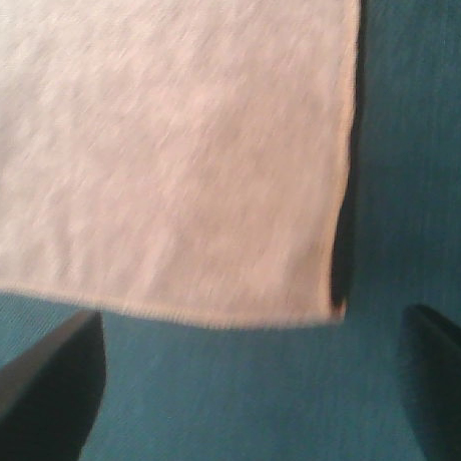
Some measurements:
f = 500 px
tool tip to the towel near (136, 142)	12.6cm.
